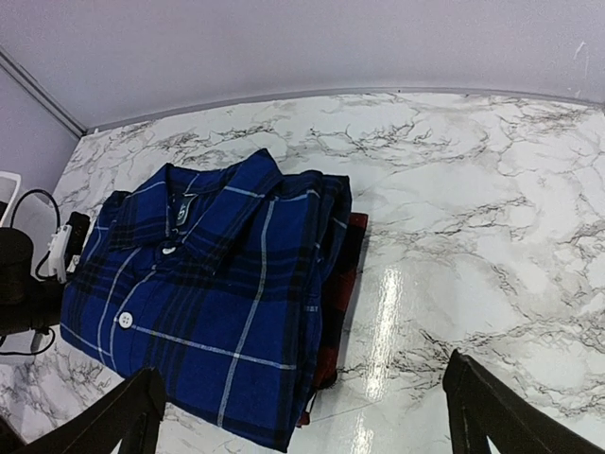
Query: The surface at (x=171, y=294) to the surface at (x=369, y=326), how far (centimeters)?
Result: 19.6
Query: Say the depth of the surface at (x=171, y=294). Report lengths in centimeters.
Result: 23.6
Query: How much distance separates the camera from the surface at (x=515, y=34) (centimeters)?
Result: 31.2
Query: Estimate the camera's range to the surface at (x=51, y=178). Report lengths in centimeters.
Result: 67.2
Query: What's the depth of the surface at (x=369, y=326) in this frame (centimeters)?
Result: 31.7
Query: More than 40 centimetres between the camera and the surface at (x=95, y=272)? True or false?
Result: False
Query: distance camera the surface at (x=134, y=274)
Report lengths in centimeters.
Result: 25.7
